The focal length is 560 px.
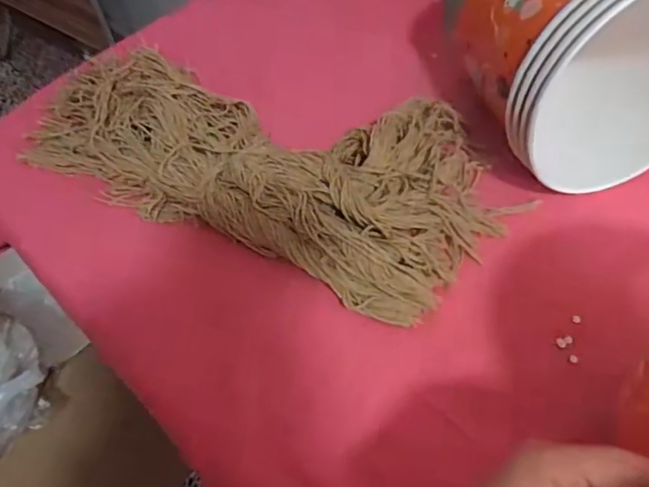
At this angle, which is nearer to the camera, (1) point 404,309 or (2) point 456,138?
(1) point 404,309

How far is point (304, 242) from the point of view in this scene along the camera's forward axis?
38.2 cm

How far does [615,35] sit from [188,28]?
44.2 cm

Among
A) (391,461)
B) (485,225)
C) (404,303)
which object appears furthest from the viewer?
(485,225)

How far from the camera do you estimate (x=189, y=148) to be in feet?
1.379

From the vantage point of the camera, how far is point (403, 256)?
0.373 m

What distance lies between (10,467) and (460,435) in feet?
2.160

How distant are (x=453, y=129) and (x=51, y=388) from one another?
56.3 cm

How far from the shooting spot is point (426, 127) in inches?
17.33

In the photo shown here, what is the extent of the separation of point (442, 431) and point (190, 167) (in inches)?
9.94

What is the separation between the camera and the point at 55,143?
0.460 m

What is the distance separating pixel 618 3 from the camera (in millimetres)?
320

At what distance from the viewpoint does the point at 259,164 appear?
0.410 m

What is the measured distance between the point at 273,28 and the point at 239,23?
43 mm

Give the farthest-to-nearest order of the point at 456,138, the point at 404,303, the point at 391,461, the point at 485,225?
the point at 456,138, the point at 485,225, the point at 404,303, the point at 391,461

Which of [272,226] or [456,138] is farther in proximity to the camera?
[456,138]

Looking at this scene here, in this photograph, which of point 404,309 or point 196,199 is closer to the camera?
point 404,309

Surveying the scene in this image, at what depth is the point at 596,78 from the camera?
447mm

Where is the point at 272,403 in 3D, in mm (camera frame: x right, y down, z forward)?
(-32, 99, 349)

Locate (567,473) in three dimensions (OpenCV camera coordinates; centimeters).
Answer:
(9.3, 8.7, 21.4)

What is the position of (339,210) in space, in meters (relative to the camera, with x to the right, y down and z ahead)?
(0.010, -0.023, 0.386)

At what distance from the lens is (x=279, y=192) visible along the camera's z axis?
1.305 ft
